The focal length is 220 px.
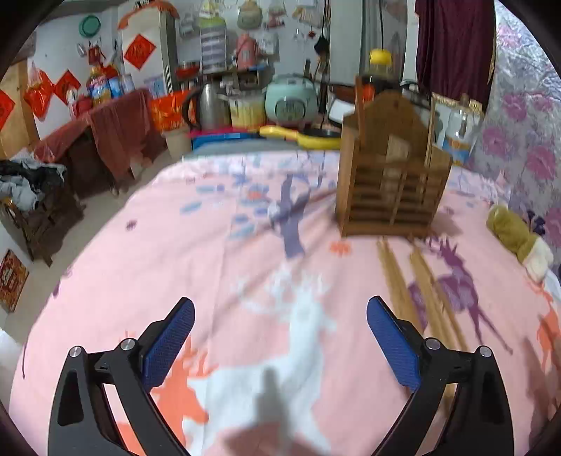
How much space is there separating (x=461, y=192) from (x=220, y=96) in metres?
0.921

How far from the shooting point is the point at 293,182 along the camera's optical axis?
0.397 meters

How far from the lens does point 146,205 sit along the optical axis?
35.4 centimetres

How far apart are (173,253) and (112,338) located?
0.442ft

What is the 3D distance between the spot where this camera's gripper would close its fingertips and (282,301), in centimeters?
7.7

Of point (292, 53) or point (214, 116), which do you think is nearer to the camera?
point (214, 116)

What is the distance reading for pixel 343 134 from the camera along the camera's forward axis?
0.249 m

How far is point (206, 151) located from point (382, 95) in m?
0.583

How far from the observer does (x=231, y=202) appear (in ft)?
1.127

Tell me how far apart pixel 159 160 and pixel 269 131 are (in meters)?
1.648

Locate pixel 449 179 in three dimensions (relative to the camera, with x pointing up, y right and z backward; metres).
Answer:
(0.169, 0.473, -0.456)

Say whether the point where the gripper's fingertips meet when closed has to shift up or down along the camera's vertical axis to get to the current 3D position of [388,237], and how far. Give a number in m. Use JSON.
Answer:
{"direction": "up", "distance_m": 0.037}

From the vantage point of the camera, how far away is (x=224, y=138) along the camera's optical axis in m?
0.785

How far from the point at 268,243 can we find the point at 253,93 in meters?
0.768

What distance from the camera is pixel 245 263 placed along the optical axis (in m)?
0.240

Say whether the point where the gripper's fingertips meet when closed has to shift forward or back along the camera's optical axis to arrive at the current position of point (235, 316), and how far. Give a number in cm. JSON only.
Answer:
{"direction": "forward", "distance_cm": 5.9}

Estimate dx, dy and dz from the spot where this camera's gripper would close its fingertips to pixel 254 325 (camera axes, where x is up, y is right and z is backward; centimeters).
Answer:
(-4.3, -2.4, -5.3)

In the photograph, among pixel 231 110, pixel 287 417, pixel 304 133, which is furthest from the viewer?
pixel 231 110

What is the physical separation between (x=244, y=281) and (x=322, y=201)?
0.193 m

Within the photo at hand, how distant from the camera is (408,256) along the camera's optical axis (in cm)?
24.9

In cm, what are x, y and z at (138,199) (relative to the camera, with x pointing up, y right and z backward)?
(8.3, -30.0, -37.5)

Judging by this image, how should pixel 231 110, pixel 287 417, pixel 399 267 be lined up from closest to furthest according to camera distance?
pixel 287 417 < pixel 399 267 < pixel 231 110

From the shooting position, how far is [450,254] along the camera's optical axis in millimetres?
247

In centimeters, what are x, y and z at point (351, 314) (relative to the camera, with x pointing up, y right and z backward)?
(-7.3, 6.8, -19.1)

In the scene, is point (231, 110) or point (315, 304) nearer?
point (315, 304)

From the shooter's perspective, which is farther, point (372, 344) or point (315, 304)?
point (315, 304)

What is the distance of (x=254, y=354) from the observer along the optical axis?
0.532ft
